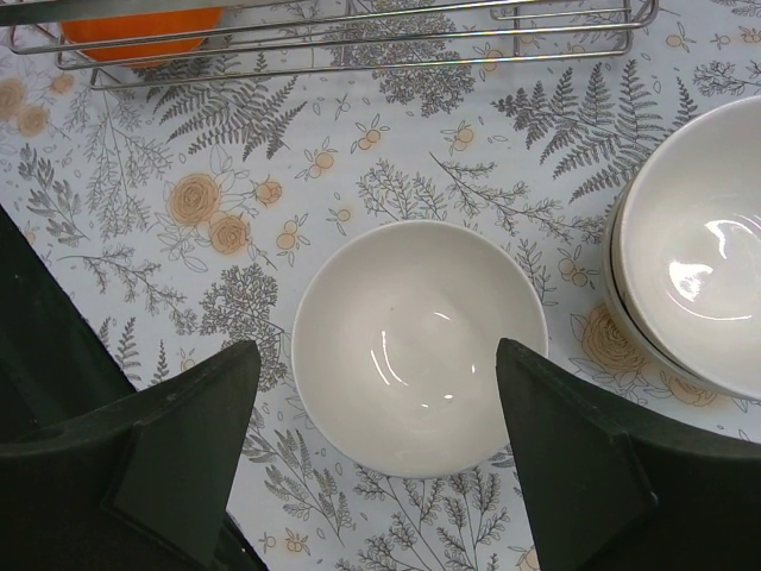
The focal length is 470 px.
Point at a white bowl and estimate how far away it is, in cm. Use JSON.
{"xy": [406, 315], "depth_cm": 27.8}
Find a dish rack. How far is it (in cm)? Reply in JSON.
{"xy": [378, 36], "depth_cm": 32.9}
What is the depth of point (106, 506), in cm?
6.8
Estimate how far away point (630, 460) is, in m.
0.07
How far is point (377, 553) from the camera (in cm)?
25.6
